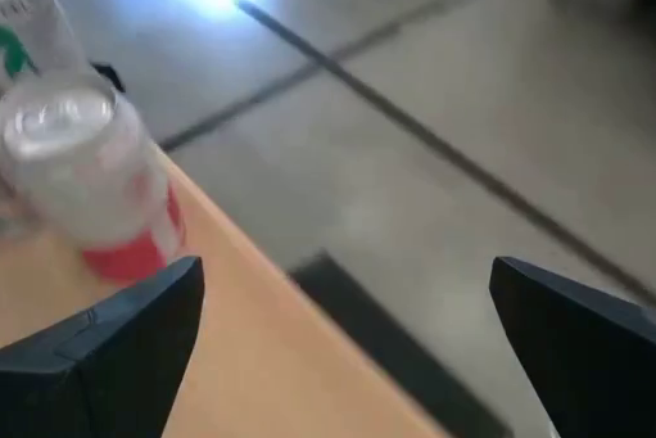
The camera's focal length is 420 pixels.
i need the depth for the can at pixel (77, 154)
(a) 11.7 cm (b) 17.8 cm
(b)
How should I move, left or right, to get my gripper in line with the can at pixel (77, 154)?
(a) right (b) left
(b)
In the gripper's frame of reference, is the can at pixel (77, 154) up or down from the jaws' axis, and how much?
Up by 1.5 cm
